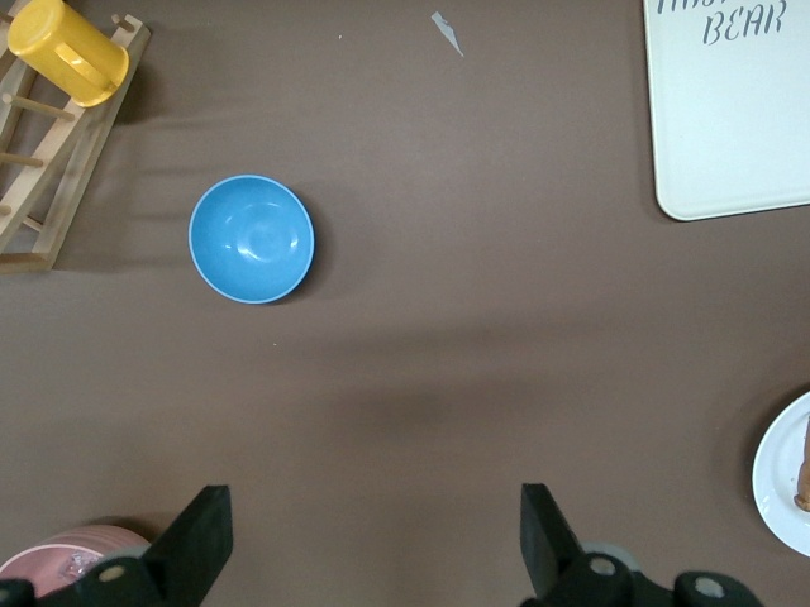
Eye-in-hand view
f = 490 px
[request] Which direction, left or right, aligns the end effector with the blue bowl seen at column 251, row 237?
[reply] left
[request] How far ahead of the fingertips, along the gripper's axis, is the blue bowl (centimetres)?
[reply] 39.9 centimeters
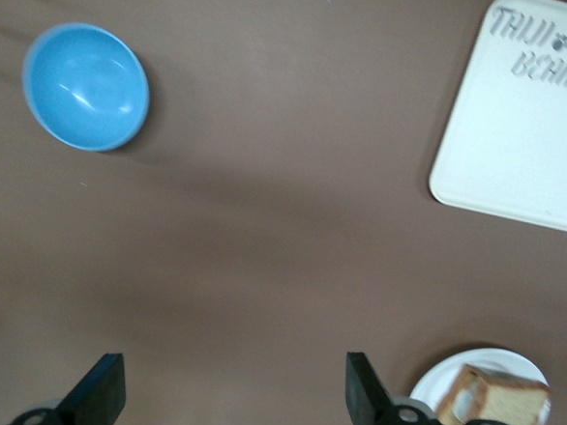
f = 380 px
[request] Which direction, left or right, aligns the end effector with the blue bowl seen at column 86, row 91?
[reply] left
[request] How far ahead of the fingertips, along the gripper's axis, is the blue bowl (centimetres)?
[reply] 30.6 centimeters
